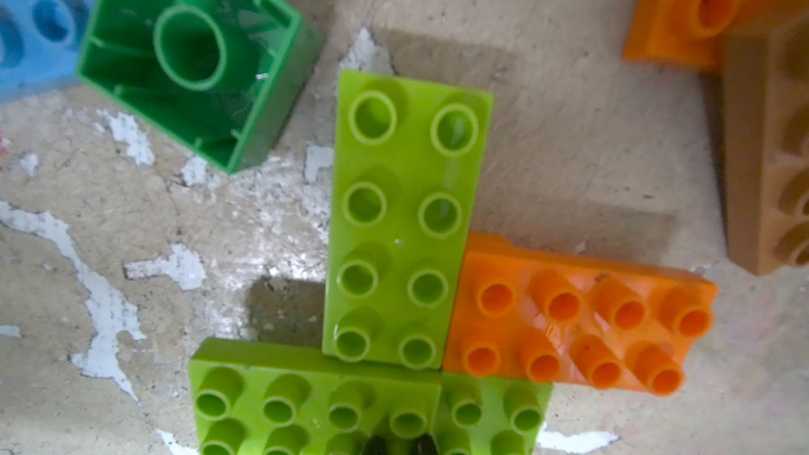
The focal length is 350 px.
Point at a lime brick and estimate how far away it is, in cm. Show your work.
Pixel: (287, 407)
Edges: (193, 399), (432, 424)
Span in the image = sqrt((432 - 193)**2 + (424 - 399)**2) = 240 px
Physical span ~ 6.1 cm
Distance from the camera = focal length * physical span / span in the image = 350 * 6.1 / 240 = 8.9 cm
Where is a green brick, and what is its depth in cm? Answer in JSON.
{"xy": [199, 50], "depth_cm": 7.2}
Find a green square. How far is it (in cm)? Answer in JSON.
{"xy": [491, 411], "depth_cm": 9.6}
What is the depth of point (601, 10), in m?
0.081
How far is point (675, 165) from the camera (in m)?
0.093
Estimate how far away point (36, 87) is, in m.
0.080
